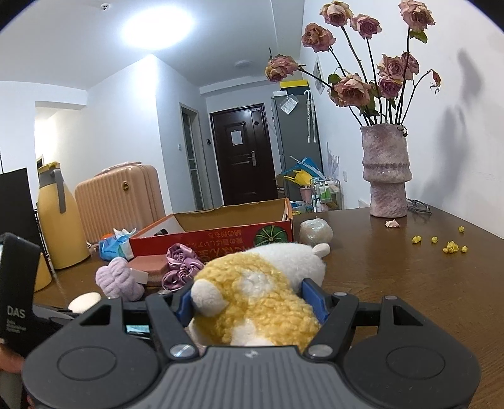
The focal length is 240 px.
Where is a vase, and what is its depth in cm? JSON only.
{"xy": [386, 162], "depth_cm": 48.3}
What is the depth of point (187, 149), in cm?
365.8
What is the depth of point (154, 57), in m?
2.40
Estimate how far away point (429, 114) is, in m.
0.50
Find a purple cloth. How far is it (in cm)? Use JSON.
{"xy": [184, 264], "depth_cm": 34.4}
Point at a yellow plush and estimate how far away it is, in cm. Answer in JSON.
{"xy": [245, 301], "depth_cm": 10.4}
